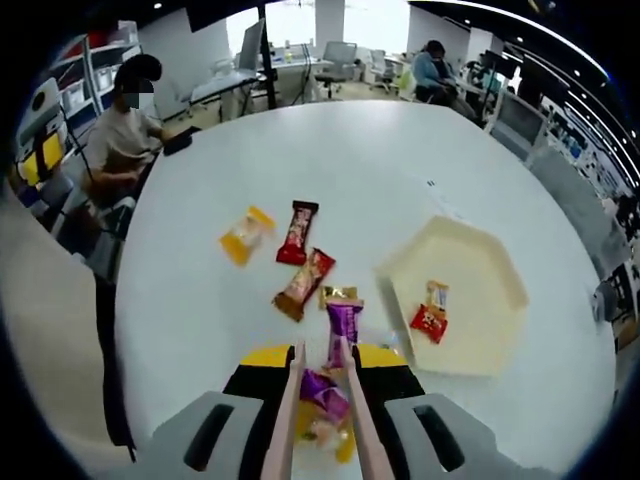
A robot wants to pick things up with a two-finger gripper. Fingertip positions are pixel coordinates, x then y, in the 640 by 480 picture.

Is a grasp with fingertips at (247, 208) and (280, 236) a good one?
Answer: Yes

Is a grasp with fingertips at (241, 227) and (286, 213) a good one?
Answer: No

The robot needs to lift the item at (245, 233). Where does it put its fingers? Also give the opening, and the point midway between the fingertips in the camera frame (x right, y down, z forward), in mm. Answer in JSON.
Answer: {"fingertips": [[232, 223], [267, 248]], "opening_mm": 74, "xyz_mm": [-101, -15, 270]}

